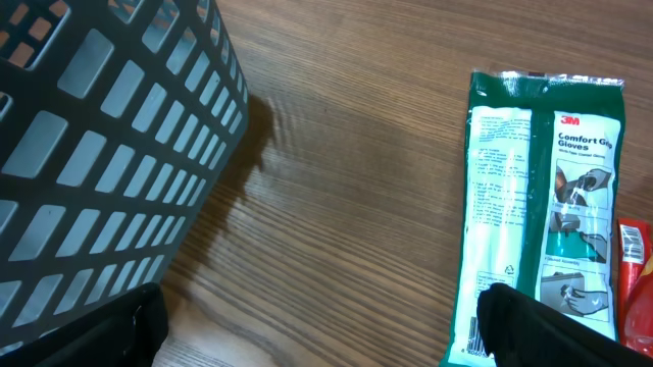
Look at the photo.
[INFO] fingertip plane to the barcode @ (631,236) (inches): 6.7
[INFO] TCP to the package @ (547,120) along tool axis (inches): 9.0
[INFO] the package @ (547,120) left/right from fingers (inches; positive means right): +8.1
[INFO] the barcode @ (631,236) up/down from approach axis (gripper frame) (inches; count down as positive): +3.8
